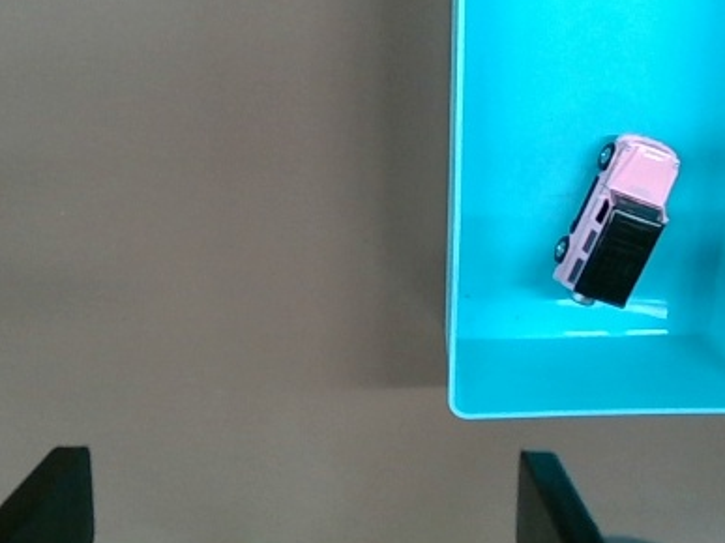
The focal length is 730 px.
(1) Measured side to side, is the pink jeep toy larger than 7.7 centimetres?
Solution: no
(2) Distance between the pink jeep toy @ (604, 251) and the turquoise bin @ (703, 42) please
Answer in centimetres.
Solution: 16.7
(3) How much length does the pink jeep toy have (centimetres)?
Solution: 12.4
